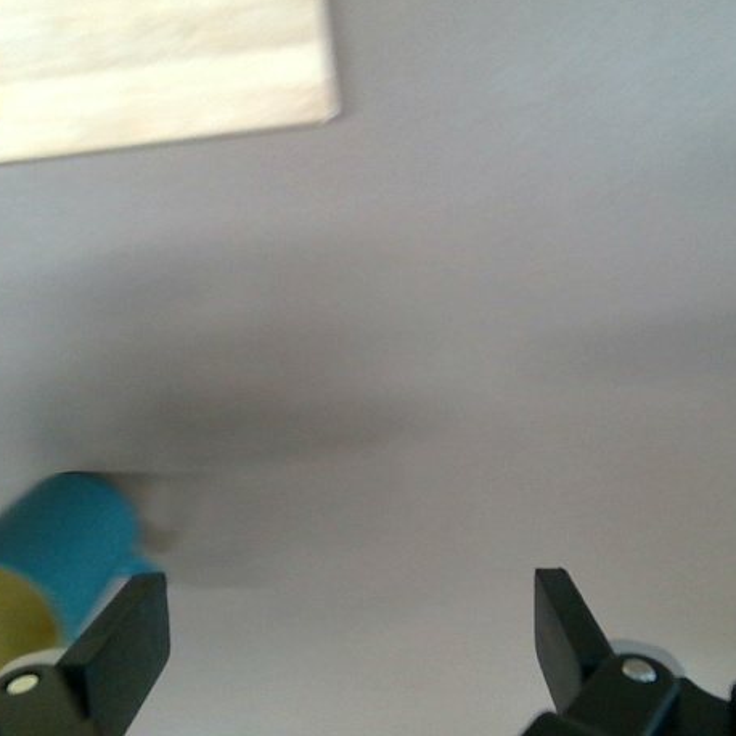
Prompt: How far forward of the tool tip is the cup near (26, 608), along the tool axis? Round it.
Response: About 18 centimeters along the axis.

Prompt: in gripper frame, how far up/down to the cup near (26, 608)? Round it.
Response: Move the gripper 11 centimeters down.

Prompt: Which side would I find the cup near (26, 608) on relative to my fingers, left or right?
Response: It's left for the cup near (26, 608).

